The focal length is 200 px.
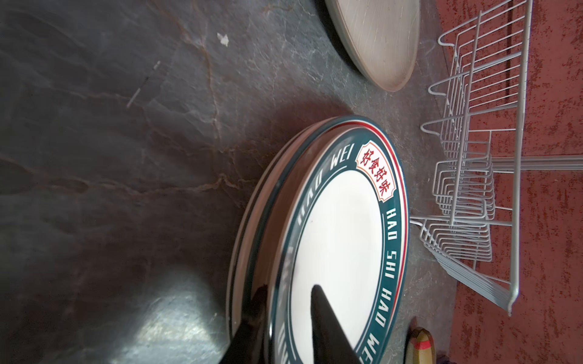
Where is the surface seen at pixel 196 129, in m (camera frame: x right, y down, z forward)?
(-0.048, -0.024, 0.106)

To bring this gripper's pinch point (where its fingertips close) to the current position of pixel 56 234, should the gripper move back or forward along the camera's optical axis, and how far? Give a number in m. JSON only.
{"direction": "back", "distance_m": 0.021}

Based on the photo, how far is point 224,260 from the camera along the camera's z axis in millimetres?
118

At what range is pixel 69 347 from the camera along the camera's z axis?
3.06 inches

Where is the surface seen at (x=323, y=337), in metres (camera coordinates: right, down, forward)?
(0.011, 0.048, 0.067)

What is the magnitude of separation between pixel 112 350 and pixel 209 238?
0.181ft

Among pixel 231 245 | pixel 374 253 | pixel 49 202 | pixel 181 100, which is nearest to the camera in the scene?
pixel 49 202

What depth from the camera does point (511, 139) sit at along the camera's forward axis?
636 mm

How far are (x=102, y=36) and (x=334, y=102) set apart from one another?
15.4 cm

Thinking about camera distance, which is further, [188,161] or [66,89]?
[188,161]

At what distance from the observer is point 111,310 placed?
0.09m

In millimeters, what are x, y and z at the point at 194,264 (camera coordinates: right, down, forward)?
(-49, 41, 107)

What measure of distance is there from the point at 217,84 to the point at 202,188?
0.05 m

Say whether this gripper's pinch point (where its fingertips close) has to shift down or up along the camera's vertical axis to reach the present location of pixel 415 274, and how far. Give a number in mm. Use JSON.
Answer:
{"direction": "down", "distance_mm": 106}

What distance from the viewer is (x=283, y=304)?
0.08 metres

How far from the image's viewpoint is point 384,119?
25.2 centimetres

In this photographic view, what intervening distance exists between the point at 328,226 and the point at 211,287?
87 mm

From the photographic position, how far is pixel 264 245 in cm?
8.6

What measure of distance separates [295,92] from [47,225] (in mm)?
141

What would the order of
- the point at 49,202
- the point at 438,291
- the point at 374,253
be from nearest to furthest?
the point at 49,202, the point at 374,253, the point at 438,291

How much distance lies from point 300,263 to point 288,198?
6.4 cm

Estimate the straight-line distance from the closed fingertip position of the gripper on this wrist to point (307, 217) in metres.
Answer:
0.04

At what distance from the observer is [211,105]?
0.11m

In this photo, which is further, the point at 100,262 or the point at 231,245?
the point at 231,245

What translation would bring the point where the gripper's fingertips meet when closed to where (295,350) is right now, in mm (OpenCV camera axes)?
(4, 43, 25)

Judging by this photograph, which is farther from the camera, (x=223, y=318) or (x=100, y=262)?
(x=223, y=318)

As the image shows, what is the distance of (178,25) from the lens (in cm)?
9.9
